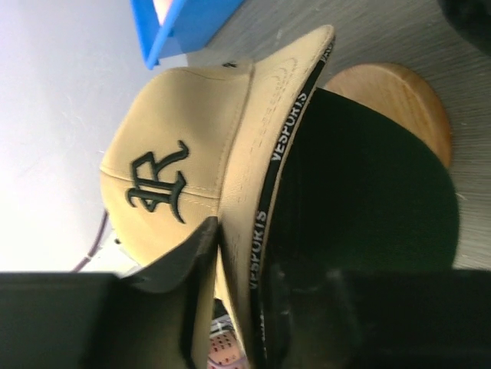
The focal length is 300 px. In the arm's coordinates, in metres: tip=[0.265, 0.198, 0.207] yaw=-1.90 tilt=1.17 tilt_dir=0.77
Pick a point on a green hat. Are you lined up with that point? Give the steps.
Green hat: at (360, 201)
Where the gripper would land if it went straight down: (473, 163)
Offset right in the image ≈ 0.024 m (as if seen from straight overhead; perspective puts the point's pixel left of the landing spot)
Offset up in the image ≈ 0.013 m (as if seen from straight overhead; perspective puts the point's pixel below the landing spot)
Image right, in the arm's axes = (cos(yaw), sin(yaw)) = (cos(-1.90), sin(-1.90)) = (-0.323, -0.946)
Image up, in the arm's axes = (-sin(yaw), cos(yaw)) = (0.946, -0.323)
Move = offset right * image right + offset up * image up = 0.024 * (-0.323, -0.946) + 0.013 * (0.946, -0.323) = (0.005, -0.027) m
Target = tip + move = (0.265, 0.198) + (0.005, -0.027) = (0.270, 0.171) m
Length of the move = sqrt(0.005^2 + (-0.027)^2) = 0.027 m
Lined up (within 0.02 m)? 0.027 >= 0.02, so no
